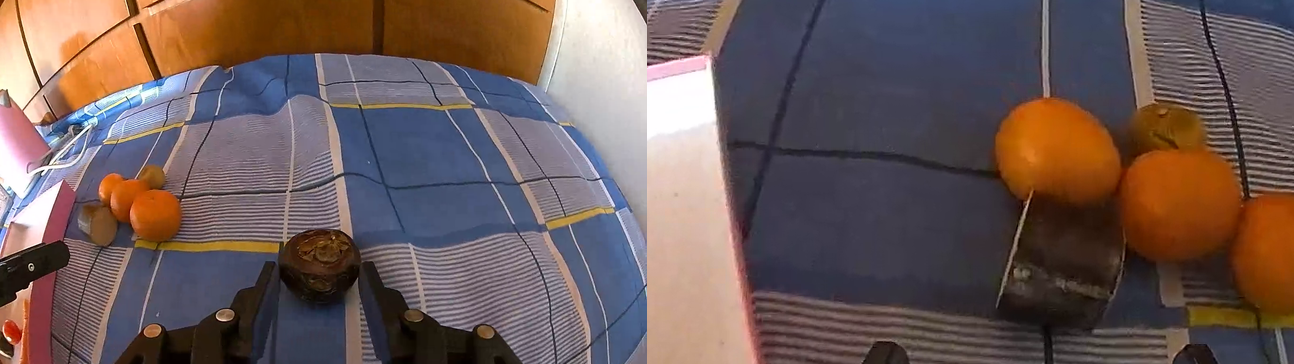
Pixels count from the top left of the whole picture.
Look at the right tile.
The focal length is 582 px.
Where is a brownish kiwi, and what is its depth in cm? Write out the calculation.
Pixel: (1167, 129)
Endpoints: (1128, 133), (1202, 121)
Size in pixels = √((1202 - 1128)² + (133 - 121)²) = 75 px
Physical size ≈ 2.6 cm
Depth = focal length · physical size / size in pixels = 582 · 2.6 / 75 = 20.2 cm
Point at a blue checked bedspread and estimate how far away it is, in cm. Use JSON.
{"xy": [1233, 35], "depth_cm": 25.7}
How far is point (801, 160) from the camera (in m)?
0.180
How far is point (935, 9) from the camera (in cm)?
23.0
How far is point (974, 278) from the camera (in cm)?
17.0
